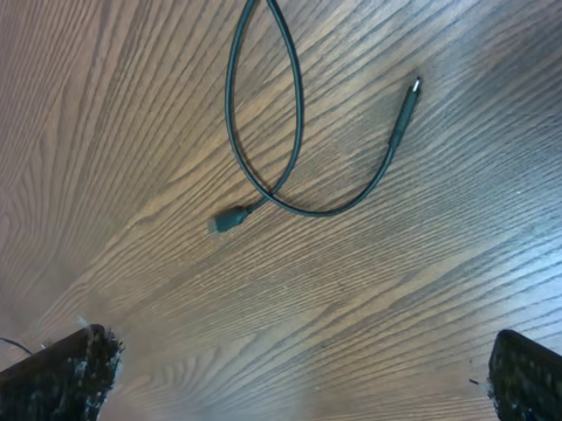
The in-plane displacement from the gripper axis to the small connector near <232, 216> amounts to 64 millimetres to the left and 65 millimetres down.
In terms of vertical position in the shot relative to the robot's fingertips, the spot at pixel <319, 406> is further down.
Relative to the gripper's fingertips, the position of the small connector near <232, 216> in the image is higher.
